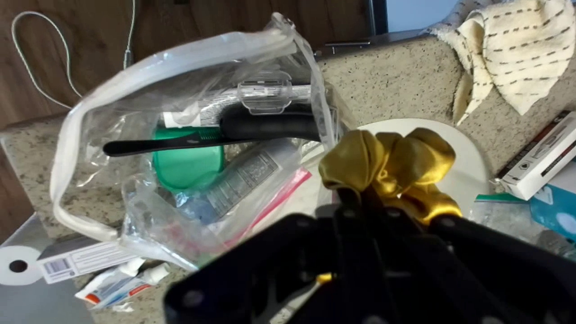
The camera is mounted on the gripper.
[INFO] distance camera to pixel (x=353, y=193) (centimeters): 15.0
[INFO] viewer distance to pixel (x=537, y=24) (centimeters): 43.3
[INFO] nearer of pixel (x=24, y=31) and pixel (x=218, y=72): pixel (x=218, y=72)
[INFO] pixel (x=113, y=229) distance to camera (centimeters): 34.9
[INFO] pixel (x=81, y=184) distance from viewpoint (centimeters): 32.7
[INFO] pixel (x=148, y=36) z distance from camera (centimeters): 111.5
